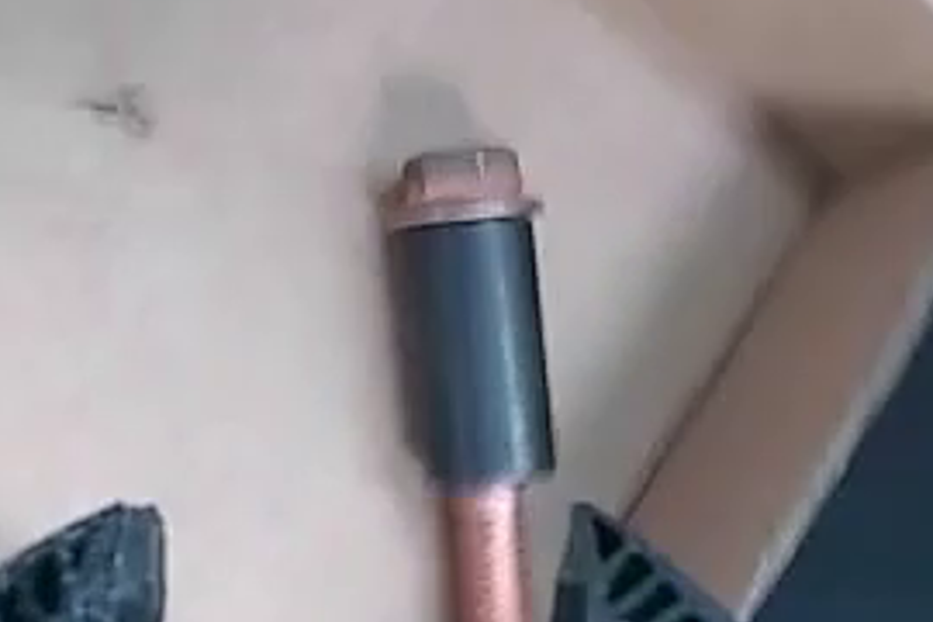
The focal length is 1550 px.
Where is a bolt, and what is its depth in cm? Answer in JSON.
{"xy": [457, 209], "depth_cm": 21.5}
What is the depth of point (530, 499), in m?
0.23
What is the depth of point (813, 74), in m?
0.23
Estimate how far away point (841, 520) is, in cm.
24.0
